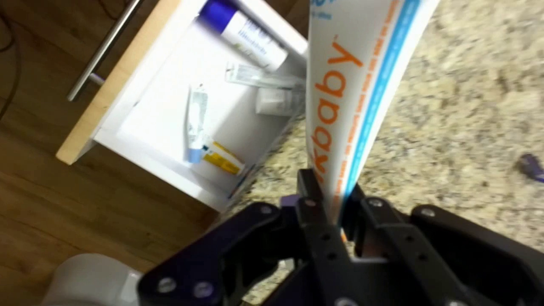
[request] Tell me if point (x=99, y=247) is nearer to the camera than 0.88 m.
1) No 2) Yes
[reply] 1
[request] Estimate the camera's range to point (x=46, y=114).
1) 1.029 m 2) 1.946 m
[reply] 1
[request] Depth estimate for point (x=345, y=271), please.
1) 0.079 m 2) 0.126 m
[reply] 1
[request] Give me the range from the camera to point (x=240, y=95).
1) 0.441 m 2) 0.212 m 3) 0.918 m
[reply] 1
